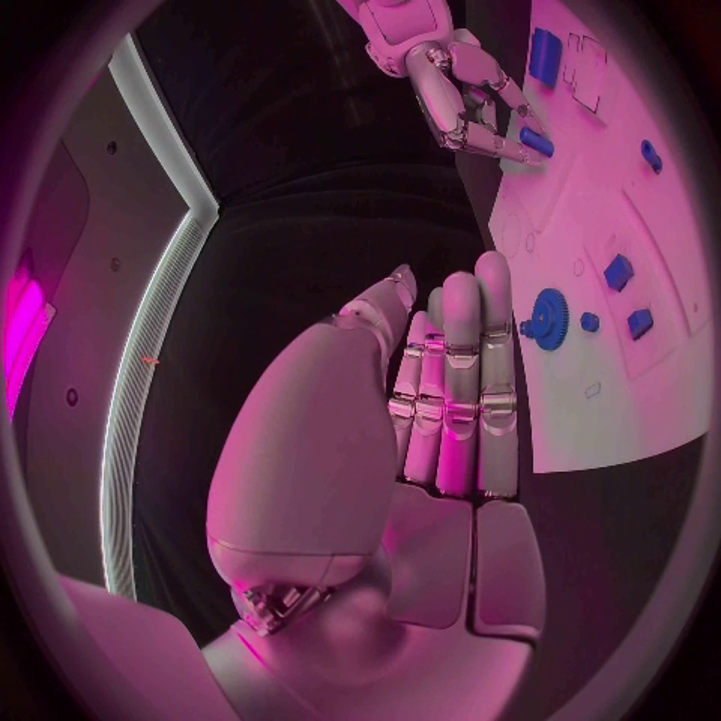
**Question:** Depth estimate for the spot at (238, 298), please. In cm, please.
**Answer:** About 83.3 centimeters

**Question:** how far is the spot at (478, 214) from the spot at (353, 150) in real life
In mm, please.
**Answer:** About 854 millimeters

